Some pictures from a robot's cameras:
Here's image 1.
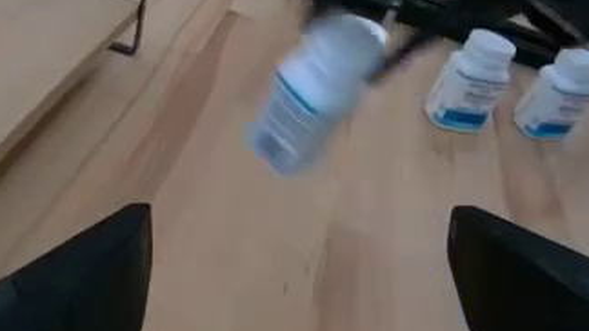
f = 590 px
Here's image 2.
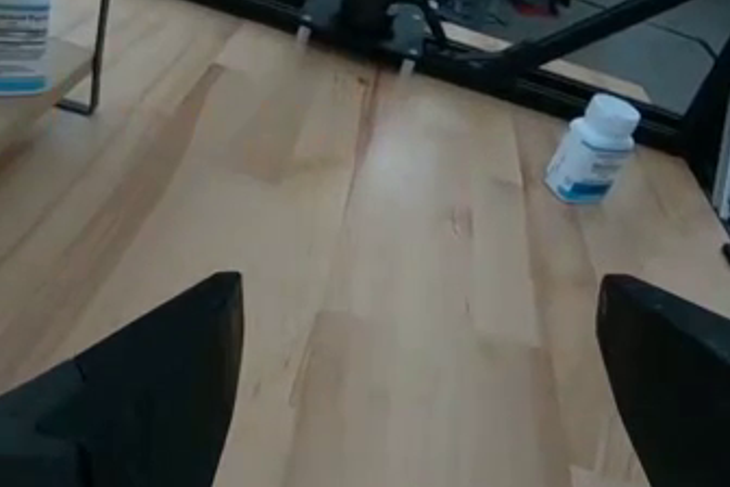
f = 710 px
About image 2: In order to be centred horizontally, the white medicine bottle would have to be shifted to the right.
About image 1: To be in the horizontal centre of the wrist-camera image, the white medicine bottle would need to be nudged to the left.
